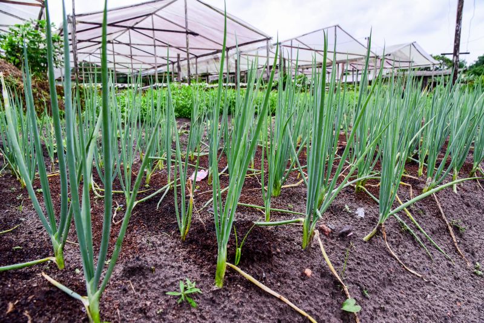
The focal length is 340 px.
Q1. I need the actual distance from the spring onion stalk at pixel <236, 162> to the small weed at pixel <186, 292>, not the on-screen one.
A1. 21.4 centimeters

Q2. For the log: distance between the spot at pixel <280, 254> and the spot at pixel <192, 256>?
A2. 15.9 centimeters

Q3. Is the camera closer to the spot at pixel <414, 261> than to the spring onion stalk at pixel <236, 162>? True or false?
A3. false

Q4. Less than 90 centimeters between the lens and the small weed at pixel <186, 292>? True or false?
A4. true

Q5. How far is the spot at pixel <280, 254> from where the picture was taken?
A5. 62.2 centimeters

